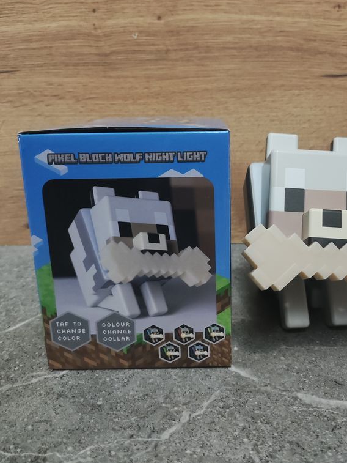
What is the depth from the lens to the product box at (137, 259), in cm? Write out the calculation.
Edge pixels: (128, 120), (126, 368)
Physical size parallel to the image plane ≈ 19.2 cm
Apparent size = √((128 - 126)² + (368 - 120)²) = 248 px
Focal length ≈ 410 px
Distance from the camera = focal length · physical size / apparent size = 410 · 19.2 / 248 = 31.7 cm
